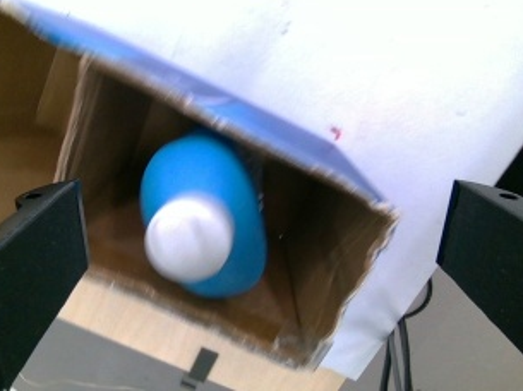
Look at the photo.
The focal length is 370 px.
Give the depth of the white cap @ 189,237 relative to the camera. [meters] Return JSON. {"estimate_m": 0.132}
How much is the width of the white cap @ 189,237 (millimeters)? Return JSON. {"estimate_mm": 31}
